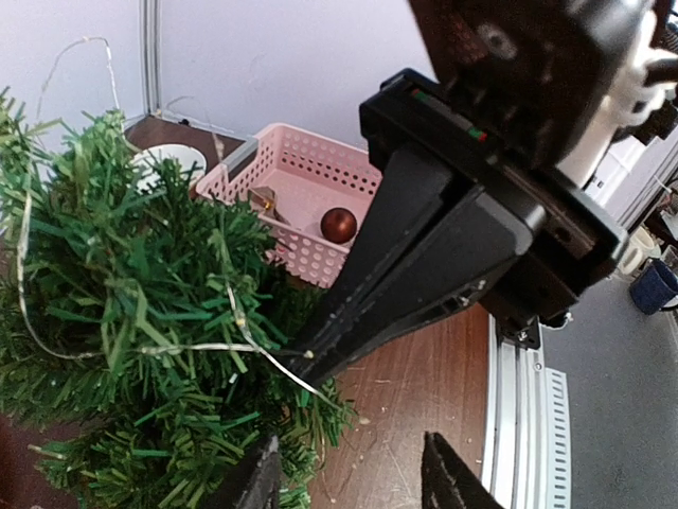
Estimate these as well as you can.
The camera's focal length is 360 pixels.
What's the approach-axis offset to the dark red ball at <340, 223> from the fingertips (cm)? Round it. 37 cm
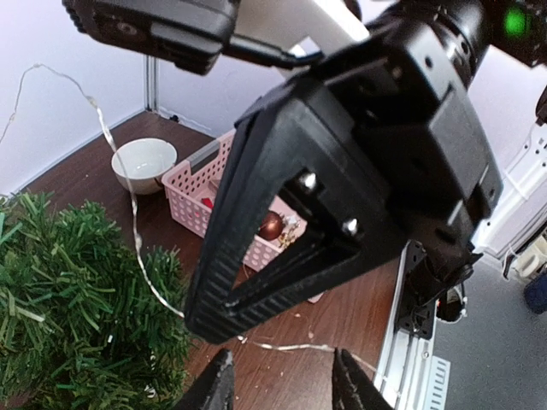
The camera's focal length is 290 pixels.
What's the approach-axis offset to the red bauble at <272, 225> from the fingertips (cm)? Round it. 34 cm
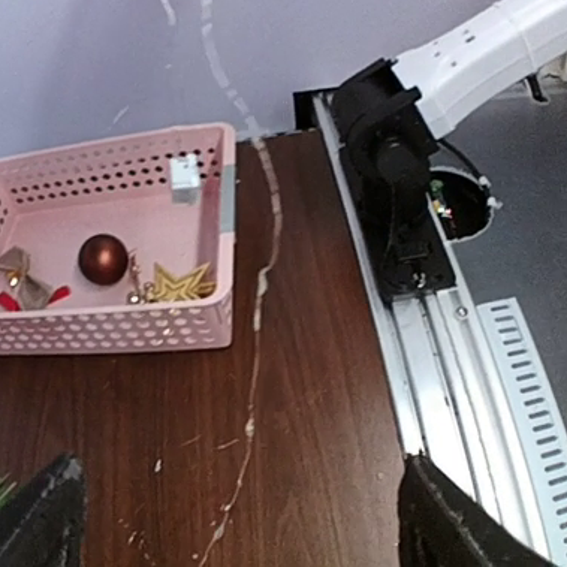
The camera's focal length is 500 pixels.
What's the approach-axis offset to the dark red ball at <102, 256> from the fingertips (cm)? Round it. 33 cm
